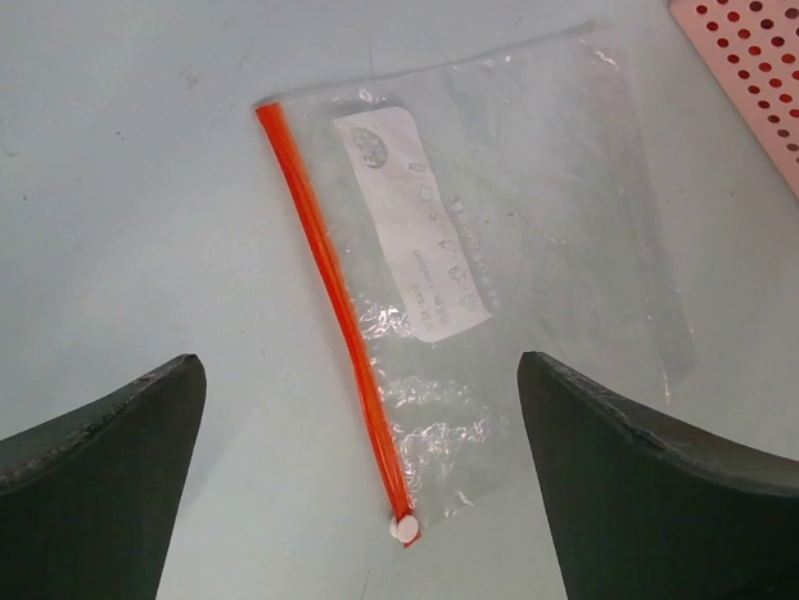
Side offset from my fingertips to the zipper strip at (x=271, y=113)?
48mm to the left
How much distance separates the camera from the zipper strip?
about 294mm
